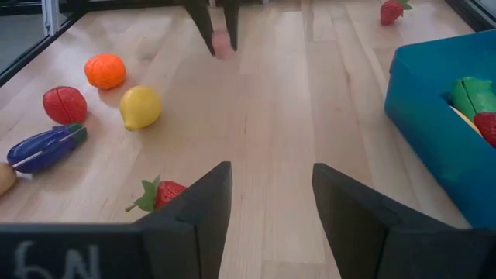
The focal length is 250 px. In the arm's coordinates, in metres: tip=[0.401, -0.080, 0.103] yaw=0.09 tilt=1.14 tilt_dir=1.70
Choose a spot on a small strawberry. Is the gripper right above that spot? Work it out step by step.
Small strawberry: at (163, 191)
Where the gripper would land: (272, 267)
Gap right in the image ≈ -0.088 m
Gap up in the image ≈ 0.053 m
Image right, in the arm's axes = (cos(yaw), sin(yaw)) = (cos(0.09), sin(0.09)) = (0.996, 0.090)
Image up, in the arm's axes = (-sin(yaw), cos(yaw)) = (-0.090, 0.996)
Move = gap right × image right + gap up × image up = -0.088 × (0.996, 0.090) + 0.053 × (-0.090, 0.996) = (-0.092, 0.045) m
Target = tip + move = (0.401, -0.080) + (-0.092, 0.045) = (0.309, -0.035) m
Distance to move = √((-0.092)² + 0.045²) = 0.102 m
Lined up (within 0.02 m)? 0.102 ≥ 0.02, so no
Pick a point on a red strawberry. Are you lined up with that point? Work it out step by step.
Red strawberry: at (484, 119)
Where the gripper would land: (272, 267)
Gap right in the image ≈ 0.185 m
Gap up in the image ≈ 0.097 m
Image right, in the arm's axes = (cos(yaw), sin(yaw)) = (cos(0.09), sin(0.09)) = (0.996, 0.090)
Image up, in the arm's axes = (-sin(yaw), cos(yaw)) = (-0.090, 0.996)
Move = gap right × image right + gap up × image up = 0.185 × (0.996, 0.090) + 0.097 × (-0.090, 0.996) = (0.176, 0.113) m
Target = tip + move = (0.401, -0.080) + (0.176, 0.113) = (0.577, 0.033) m
Distance to move = √(0.176² + 0.113²) = 0.209 m
Lined up (within 0.02 m)? 0.209 ≥ 0.02, so no
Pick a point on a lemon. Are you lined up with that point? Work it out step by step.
Lemon: at (140, 101)
Where the gripper would land: (272, 267)
Gap right in the image ≈ -0.134 m
Gap up in the image ≈ 0.160 m
Image right, in the arm's axes = (cos(yaw), sin(yaw)) = (cos(0.09), sin(0.09)) = (0.996, 0.090)
Image up, in the arm's axes = (-sin(yaw), cos(yaw)) = (-0.090, 0.996)
Move = gap right × image right + gap up × image up = -0.134 × (0.996, 0.090) + 0.160 × (-0.090, 0.996) = (-0.148, 0.147) m
Target = tip + move = (0.401, -0.080) + (-0.148, 0.147) = (0.253, 0.067) m
Distance to move = √((-0.148)² + 0.147²) = 0.209 m
Lined up (within 0.02 m)? 0.209 ≥ 0.02, so no
